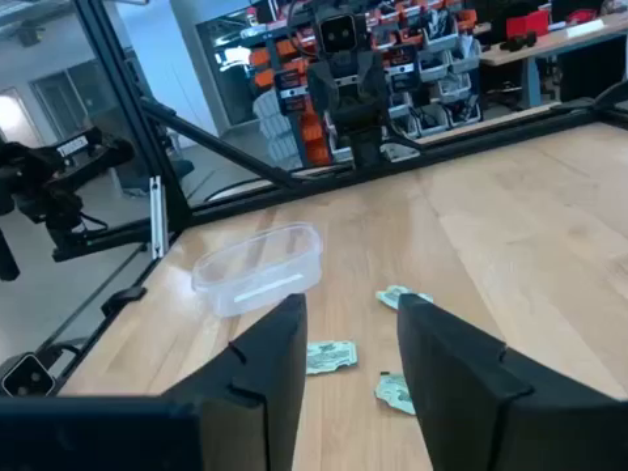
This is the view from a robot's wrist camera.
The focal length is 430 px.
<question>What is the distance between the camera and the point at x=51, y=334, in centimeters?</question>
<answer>About 241.8 centimeters.</answer>
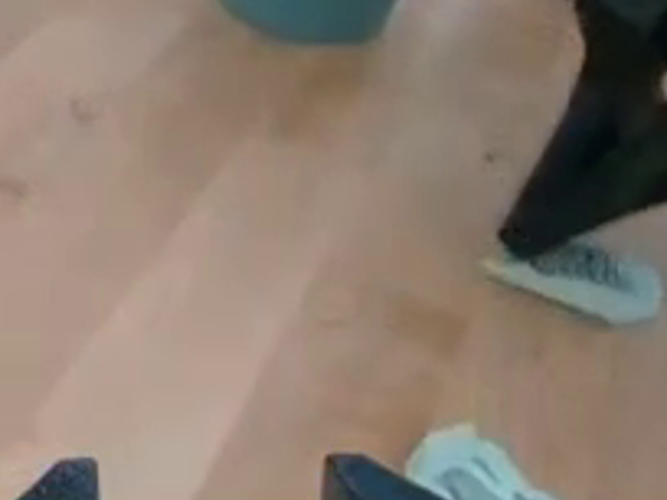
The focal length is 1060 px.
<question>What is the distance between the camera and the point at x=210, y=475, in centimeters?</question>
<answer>About 27.2 centimeters.</answer>
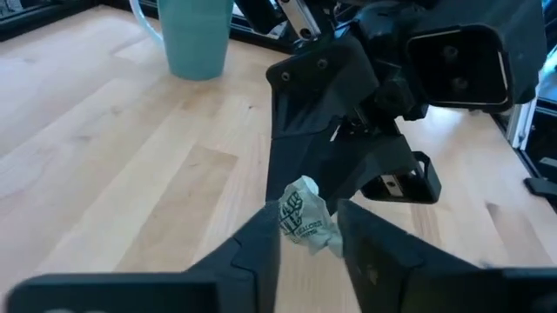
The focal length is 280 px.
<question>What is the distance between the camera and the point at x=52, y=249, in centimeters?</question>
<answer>About 19.7 centimeters.</answer>
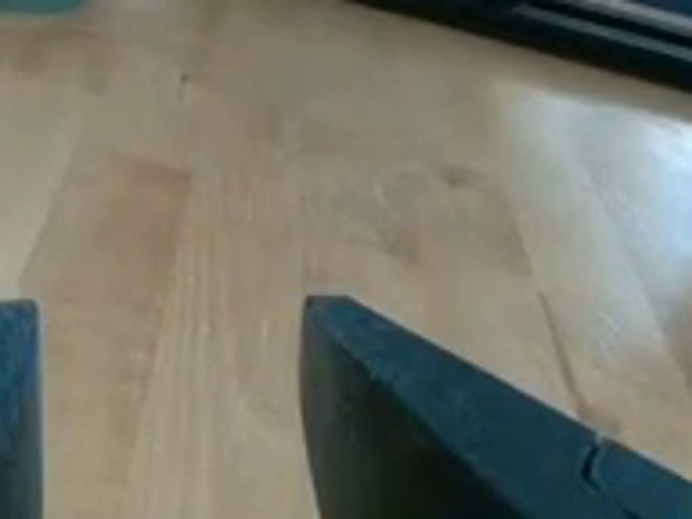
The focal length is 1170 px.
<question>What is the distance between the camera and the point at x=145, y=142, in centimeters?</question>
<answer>About 48.6 centimeters.</answer>
